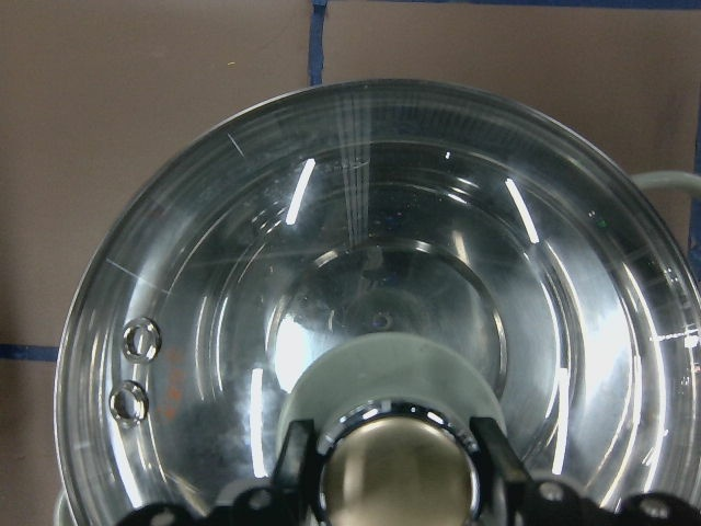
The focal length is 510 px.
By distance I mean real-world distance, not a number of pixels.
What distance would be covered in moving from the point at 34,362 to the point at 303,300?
204 mm

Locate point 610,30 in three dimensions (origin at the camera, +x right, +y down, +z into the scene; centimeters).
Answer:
(15.3, -13.9, 30.4)

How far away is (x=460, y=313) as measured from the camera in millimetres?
277

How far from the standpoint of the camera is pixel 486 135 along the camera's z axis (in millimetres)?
188

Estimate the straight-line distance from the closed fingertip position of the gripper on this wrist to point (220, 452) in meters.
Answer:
0.098

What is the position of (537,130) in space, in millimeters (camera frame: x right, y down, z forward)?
(64, -46, 180)

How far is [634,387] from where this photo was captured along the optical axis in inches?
7.79

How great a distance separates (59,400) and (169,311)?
0.049 meters

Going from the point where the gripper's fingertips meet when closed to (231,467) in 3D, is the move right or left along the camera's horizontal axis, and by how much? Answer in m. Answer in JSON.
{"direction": "left", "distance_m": 0.067}

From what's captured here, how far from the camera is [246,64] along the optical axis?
1.037 ft

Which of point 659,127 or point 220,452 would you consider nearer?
point 220,452

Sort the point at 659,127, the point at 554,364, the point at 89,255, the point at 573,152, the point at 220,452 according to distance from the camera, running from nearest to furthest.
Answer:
1. the point at 573,152
2. the point at 220,452
3. the point at 554,364
4. the point at 659,127
5. the point at 89,255

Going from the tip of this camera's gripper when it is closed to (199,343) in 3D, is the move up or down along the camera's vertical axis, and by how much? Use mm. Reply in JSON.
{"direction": "up", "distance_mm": 23}

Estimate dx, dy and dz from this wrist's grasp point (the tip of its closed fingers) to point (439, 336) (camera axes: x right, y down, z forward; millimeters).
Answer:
(34, -18, 118)

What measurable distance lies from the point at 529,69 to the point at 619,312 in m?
0.174

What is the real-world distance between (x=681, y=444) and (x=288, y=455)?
5.97 inches

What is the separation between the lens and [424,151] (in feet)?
0.654

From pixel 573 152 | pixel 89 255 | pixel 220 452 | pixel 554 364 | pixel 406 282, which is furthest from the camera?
pixel 89 255

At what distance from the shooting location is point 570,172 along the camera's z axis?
18.5 centimetres

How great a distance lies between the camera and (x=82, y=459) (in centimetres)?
18.3

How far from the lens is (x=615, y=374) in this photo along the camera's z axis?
206 millimetres

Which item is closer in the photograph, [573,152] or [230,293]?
[573,152]

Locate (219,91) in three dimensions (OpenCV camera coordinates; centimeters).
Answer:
(-8.6, -10.6, 31.8)

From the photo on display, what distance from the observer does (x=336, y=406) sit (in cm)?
14.5

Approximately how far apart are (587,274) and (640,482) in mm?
83

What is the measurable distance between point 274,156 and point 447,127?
0.219 feet

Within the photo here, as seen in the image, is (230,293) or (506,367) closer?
(230,293)
